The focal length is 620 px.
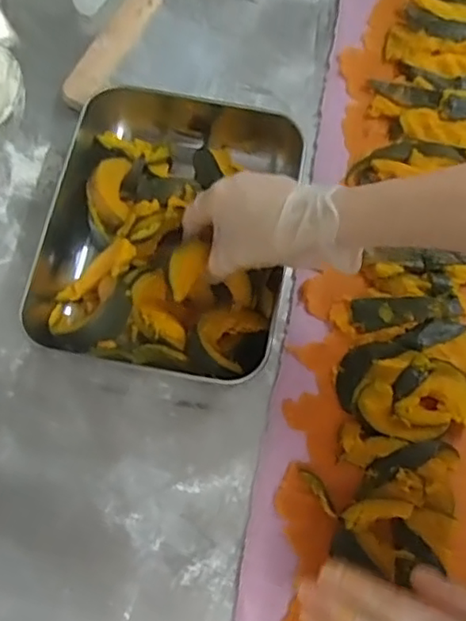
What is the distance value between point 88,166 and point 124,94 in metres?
0.070

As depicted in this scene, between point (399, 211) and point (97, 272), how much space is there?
25.5 cm

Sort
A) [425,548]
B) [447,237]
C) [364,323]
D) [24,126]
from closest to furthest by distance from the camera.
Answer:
[447,237], [425,548], [364,323], [24,126]

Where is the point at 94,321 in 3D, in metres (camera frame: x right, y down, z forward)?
(-0.110, 0.009, 0.499)

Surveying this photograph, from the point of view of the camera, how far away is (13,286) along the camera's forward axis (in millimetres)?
544

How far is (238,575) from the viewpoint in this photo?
1.477 ft

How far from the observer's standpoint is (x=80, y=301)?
532 mm

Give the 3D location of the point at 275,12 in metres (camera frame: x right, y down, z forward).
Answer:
(0.044, -0.304, 0.667)

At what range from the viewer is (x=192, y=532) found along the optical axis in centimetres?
46.6

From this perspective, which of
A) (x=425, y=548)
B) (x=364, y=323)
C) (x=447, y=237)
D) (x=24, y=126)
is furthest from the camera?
(x=24, y=126)

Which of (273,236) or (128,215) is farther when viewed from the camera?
(128,215)

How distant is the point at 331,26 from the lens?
0.656 m

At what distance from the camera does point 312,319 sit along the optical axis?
53.1cm

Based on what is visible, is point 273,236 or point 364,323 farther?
point 364,323

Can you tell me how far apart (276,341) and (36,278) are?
207mm

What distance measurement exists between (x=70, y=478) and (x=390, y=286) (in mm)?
306

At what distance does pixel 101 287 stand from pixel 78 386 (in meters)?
0.085

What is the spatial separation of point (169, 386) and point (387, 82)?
0.363 metres

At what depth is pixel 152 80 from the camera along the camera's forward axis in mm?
626

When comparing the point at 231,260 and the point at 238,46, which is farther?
the point at 238,46

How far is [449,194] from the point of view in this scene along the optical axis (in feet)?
1.268

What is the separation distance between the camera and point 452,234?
39.8 cm

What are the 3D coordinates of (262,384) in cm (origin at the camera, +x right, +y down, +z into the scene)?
(2.5, 6.2, 51.4)
